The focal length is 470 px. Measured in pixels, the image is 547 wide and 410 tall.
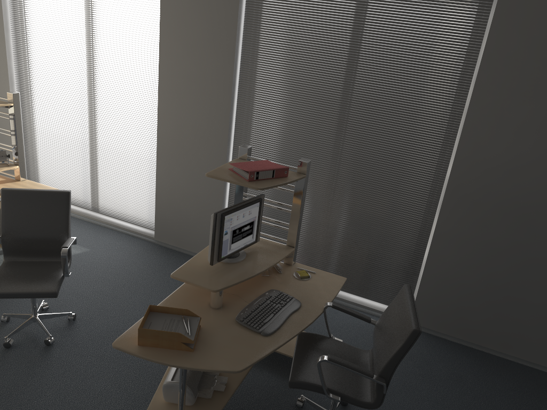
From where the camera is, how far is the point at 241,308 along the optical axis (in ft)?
9.97

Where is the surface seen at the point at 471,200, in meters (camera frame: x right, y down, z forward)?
(1.59, -0.04, 3.79)

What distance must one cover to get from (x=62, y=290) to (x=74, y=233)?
1.13 meters

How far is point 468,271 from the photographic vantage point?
398 cm

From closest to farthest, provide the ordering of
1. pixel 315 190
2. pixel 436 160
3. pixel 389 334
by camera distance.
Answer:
1. pixel 389 334
2. pixel 436 160
3. pixel 315 190

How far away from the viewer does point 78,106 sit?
203 inches

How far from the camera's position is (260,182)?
3.09 metres

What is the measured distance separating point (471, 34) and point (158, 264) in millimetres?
3489

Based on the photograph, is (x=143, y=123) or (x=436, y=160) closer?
(x=436, y=160)

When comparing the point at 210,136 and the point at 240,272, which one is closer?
the point at 240,272

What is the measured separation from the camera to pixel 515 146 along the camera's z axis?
3.55 metres

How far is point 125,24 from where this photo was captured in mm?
4597

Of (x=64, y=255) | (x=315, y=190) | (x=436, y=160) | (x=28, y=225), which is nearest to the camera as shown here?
(x=64, y=255)

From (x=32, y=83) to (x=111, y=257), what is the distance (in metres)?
2.21

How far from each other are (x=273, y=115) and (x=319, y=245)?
1.30 m

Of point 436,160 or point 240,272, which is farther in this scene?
point 436,160

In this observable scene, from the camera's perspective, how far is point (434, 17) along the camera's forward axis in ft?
11.7

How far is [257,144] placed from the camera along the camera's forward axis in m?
4.46

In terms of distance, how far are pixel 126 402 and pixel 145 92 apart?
2938mm

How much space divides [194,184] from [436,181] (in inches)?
91.5

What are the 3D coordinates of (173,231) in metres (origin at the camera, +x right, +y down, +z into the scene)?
(-1.08, 0.28, 5.09)

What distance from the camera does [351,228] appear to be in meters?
4.35

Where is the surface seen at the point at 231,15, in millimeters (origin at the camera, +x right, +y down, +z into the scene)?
(-362, -1640, 4091)
